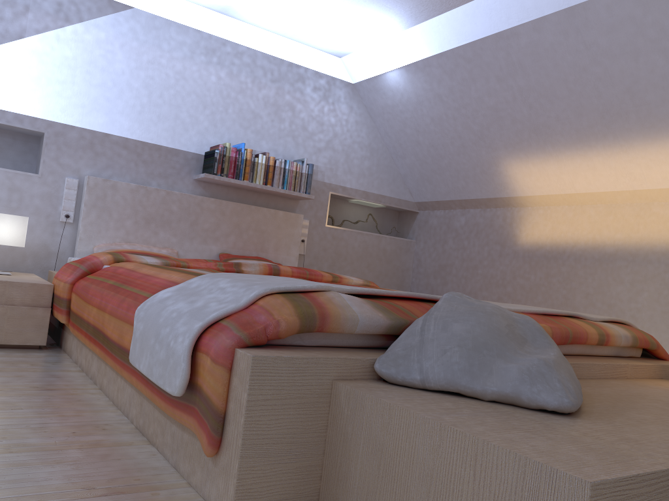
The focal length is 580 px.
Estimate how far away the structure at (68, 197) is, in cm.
378.9
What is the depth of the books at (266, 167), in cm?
445.0
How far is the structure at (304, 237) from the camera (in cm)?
478.1
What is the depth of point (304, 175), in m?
4.550
